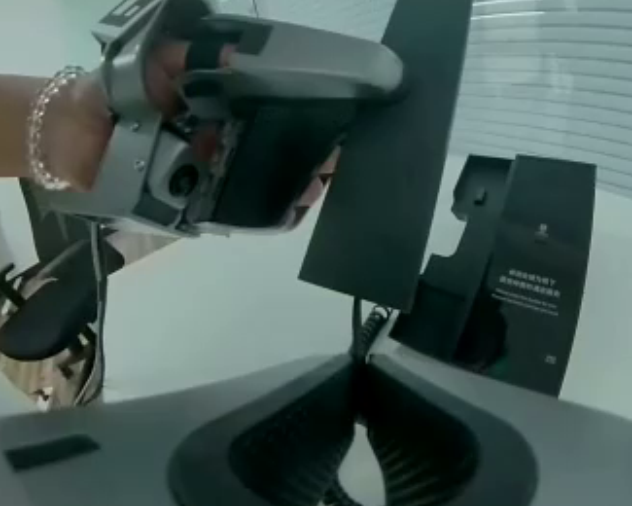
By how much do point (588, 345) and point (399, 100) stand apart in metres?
0.232

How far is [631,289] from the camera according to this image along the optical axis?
175 mm

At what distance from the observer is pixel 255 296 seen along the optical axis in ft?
1.098

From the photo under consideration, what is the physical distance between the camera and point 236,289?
355mm

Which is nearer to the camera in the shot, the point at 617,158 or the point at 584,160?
the point at 617,158

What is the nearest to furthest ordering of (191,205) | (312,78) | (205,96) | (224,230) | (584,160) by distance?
1. (312,78)
2. (205,96)
3. (191,205)
4. (224,230)
5. (584,160)

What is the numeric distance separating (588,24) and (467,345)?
1.385ft

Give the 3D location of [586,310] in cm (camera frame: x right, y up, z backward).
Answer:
(22.5, -5.7, -18.6)

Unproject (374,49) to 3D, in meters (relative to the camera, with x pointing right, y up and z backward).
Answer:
(0.021, 0.082, -0.101)

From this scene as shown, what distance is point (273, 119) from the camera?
5.85 inches

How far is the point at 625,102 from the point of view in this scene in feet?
0.710

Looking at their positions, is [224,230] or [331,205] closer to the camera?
[331,205]

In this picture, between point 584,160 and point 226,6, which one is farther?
point 226,6

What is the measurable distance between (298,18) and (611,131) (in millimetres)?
770

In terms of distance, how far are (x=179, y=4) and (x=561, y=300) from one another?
26.3 centimetres

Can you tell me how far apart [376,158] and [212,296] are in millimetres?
302

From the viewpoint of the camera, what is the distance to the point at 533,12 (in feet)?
0.820

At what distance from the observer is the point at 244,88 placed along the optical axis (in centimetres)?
12.2

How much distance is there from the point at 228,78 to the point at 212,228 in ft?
0.274

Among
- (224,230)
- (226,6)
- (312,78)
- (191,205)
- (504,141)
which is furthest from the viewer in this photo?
(226,6)

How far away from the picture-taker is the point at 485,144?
1.428 ft

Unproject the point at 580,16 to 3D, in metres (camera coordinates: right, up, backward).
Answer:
(0.323, 0.296, -0.204)

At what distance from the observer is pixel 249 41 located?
0.353 ft
